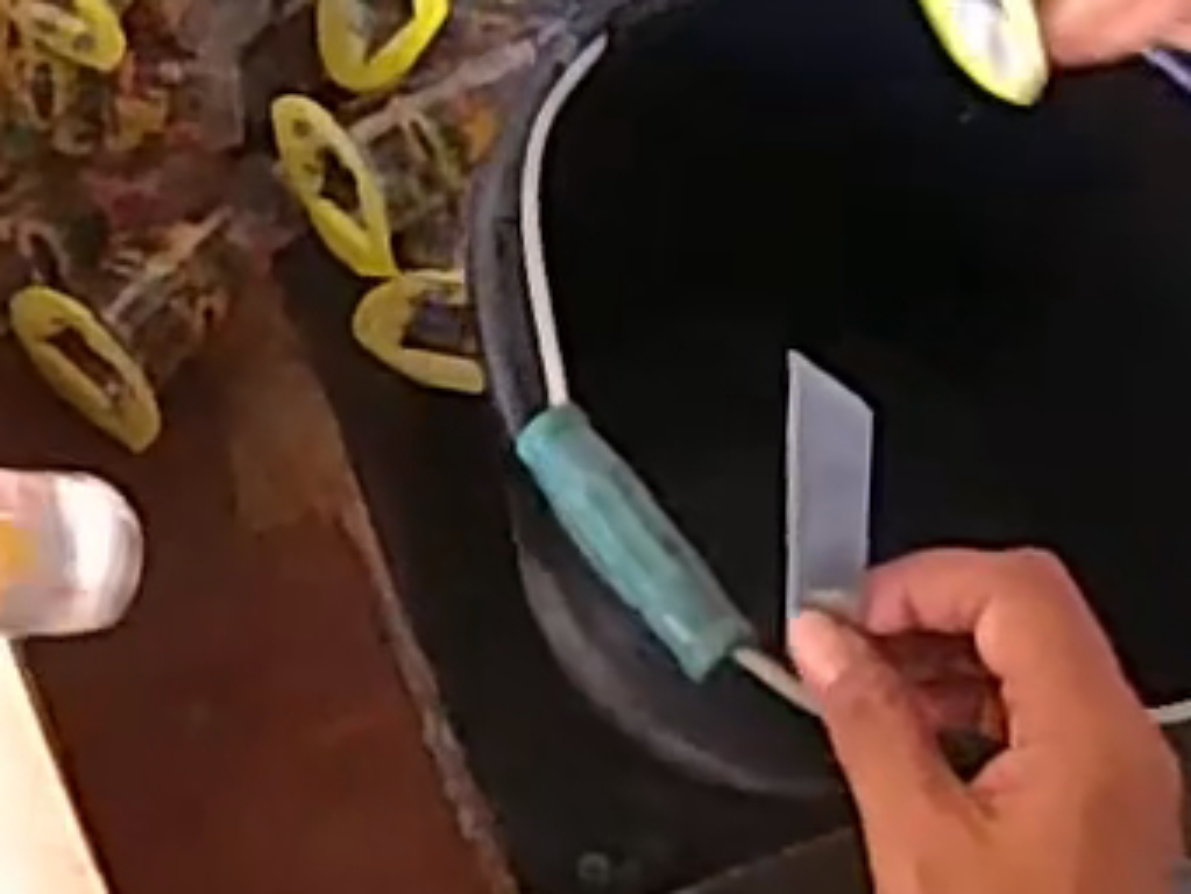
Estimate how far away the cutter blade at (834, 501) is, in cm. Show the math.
Edge pixels: (798, 354), (798, 615)
Physical span ≈ 5.7 cm
Apparent span = 615 − 354 = 261 px
Focal length ≈ 2040 px
Distance = focal length × physical span ÷ apparent span = 2040 × 5.7 ÷ 261 = 44.6 cm
